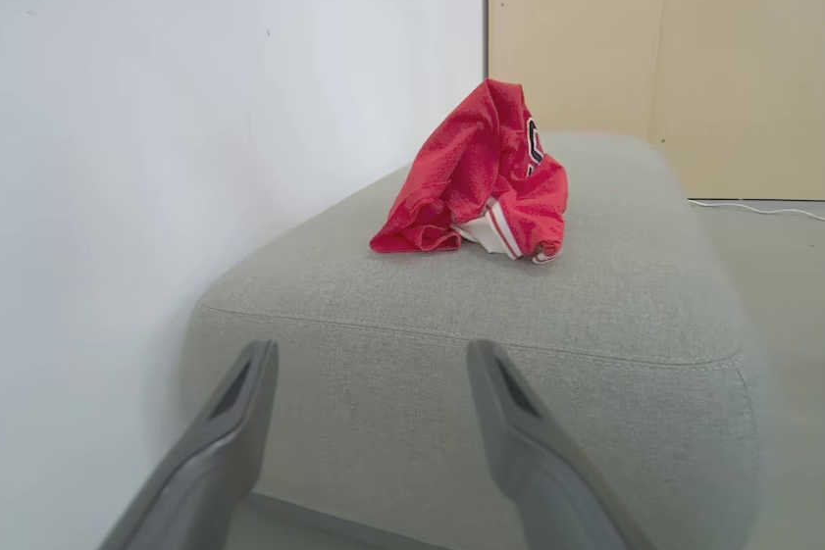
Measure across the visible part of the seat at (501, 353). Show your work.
Physical size ≈ 50.3 cm
Edges: (186, 331), (766, 373)
Size in the image = √((766 − 186)² + (373 − 331)²) = 582 px
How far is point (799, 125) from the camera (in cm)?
150.3
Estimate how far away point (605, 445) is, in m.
0.336
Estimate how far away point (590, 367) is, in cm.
34.0
